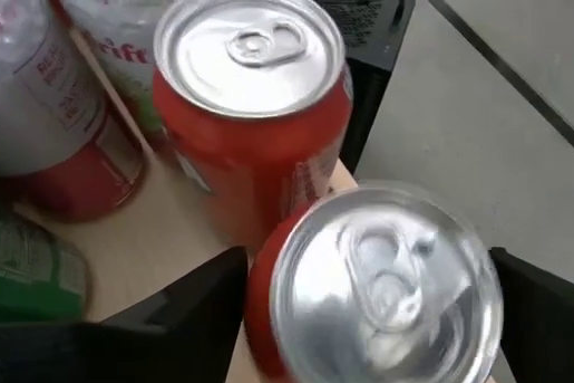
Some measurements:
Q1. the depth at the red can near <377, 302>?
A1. Somewhere near 7.9 centimetres.

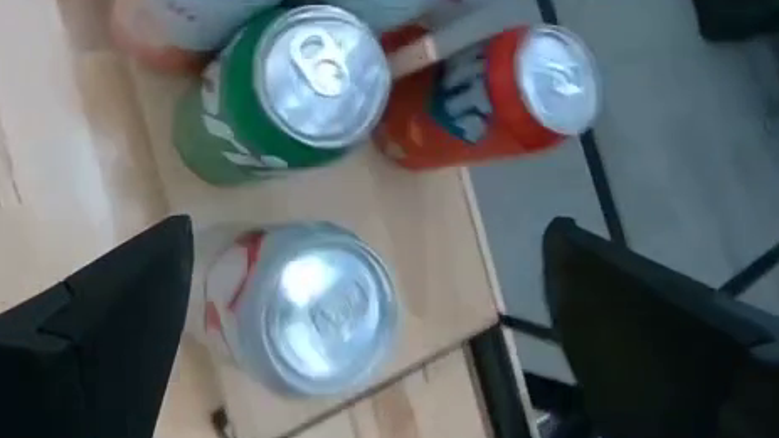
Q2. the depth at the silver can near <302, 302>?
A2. Somewhere near 19.7 centimetres.

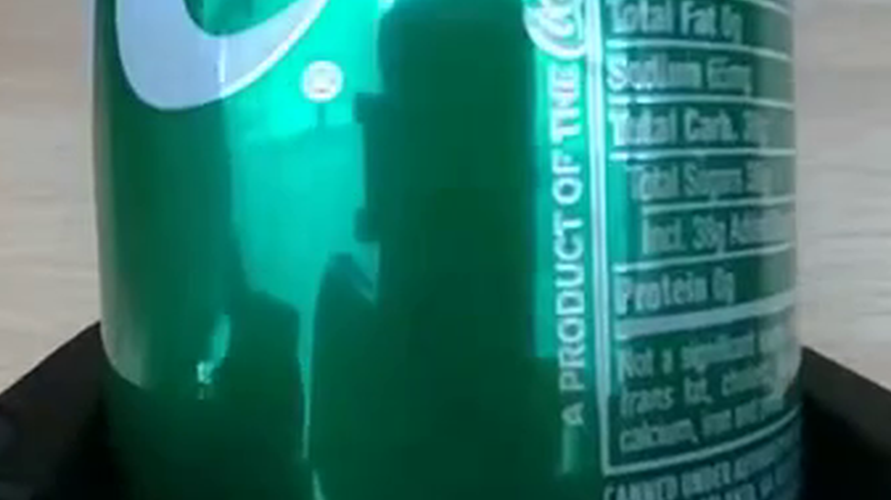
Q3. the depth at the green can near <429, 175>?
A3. Somewhere near 6.0 centimetres.

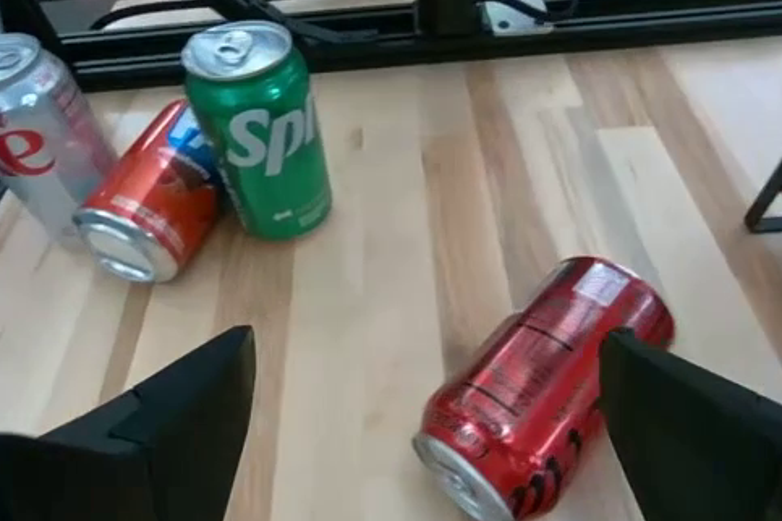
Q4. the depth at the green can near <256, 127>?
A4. Somewhere near 26.7 centimetres.

